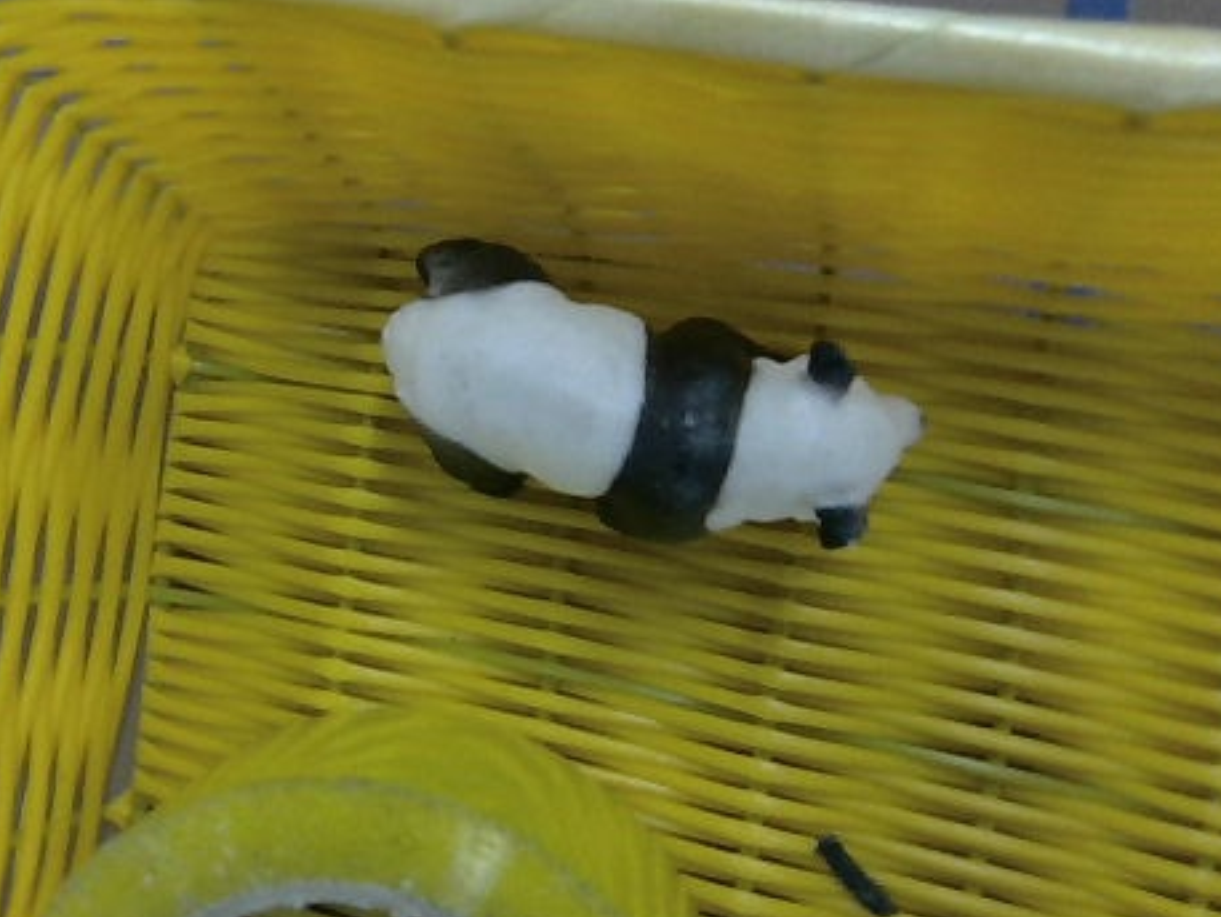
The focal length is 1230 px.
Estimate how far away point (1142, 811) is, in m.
0.197
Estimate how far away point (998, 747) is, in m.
0.203
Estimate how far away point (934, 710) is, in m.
0.205
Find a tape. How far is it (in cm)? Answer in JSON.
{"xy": [446, 822], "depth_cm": 18.0}
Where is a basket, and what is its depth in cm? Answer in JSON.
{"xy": [102, 515], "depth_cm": 22.5}
